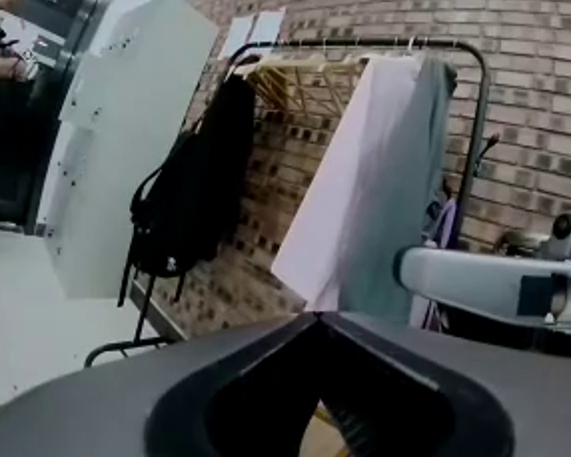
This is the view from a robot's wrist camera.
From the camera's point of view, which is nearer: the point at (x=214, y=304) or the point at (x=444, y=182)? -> point at (x=444, y=182)
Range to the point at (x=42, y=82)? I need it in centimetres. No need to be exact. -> 174
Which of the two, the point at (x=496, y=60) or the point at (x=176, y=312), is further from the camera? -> point at (x=176, y=312)
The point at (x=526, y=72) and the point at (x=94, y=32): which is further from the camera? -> point at (x=94, y=32)
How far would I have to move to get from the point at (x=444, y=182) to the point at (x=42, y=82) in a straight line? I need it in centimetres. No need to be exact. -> 261
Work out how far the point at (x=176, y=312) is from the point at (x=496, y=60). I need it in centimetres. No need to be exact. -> 179
